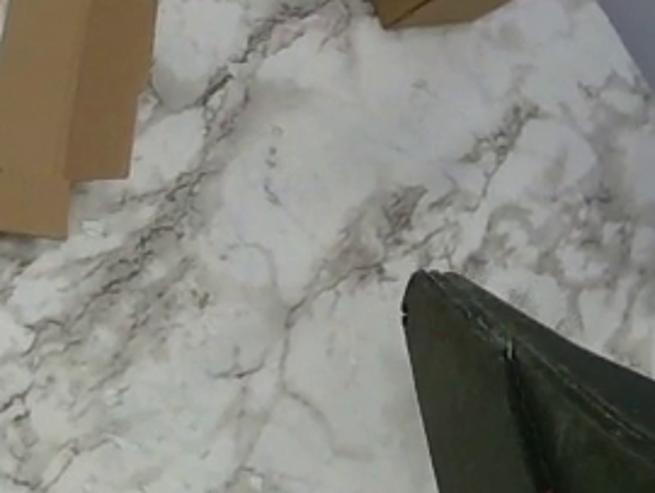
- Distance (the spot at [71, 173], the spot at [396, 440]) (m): 0.20
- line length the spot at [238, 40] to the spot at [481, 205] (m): 0.18
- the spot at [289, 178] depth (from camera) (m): 0.46
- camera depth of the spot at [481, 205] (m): 0.56
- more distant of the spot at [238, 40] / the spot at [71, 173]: spot at [238, 40]
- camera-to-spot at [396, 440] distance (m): 0.46
